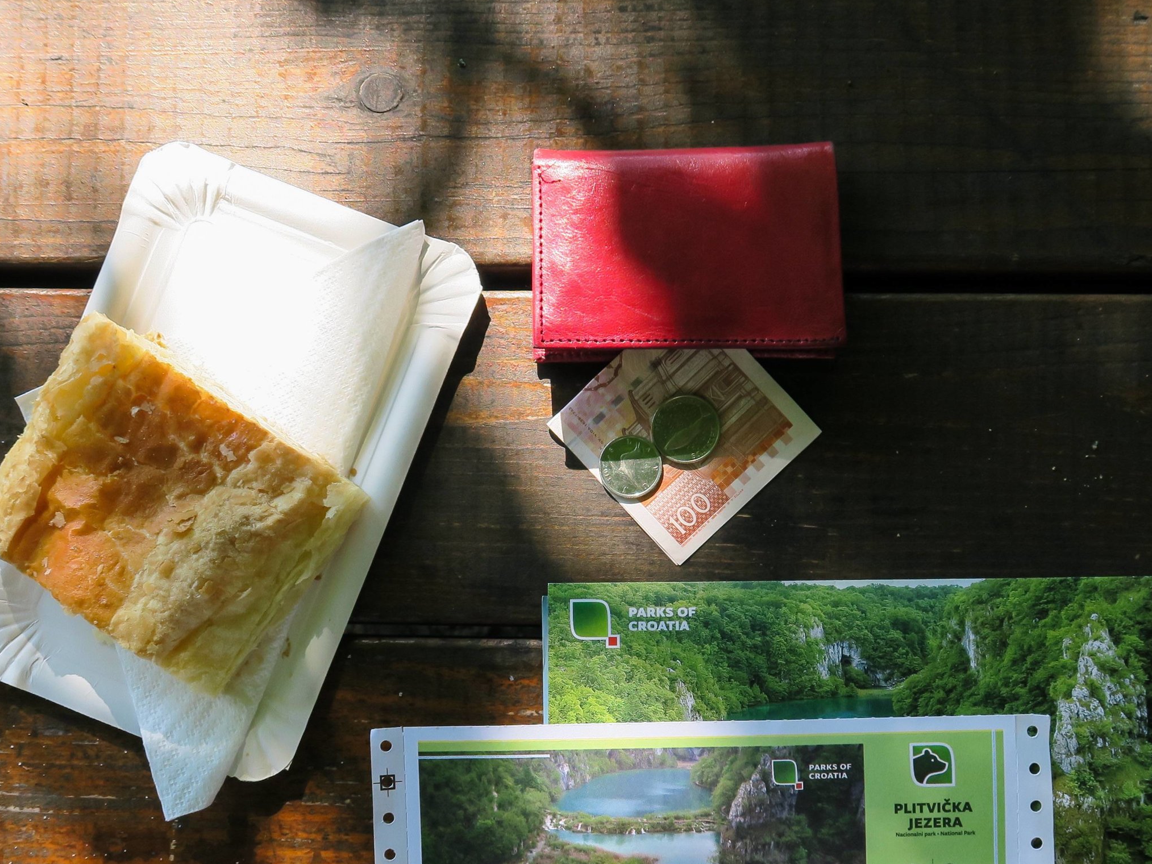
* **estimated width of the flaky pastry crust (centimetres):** 11
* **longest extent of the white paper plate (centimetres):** 21
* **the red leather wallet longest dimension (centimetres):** 11
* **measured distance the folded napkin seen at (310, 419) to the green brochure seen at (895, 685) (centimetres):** 23
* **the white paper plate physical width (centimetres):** 14
